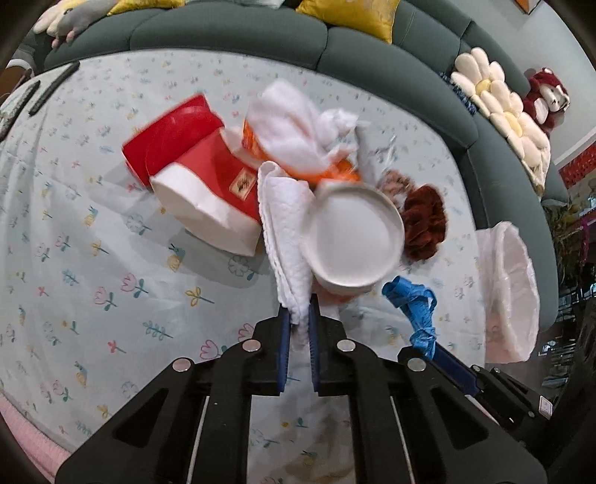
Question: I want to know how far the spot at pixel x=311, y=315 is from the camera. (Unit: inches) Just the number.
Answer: 4.0

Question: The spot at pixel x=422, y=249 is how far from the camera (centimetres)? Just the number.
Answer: 20.4

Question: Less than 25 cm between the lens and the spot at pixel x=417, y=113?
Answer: no

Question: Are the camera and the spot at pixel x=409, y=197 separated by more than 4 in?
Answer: yes

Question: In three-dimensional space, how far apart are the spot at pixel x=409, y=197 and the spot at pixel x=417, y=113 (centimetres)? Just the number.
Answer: 65.6

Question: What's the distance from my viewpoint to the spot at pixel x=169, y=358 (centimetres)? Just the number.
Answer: 12.7

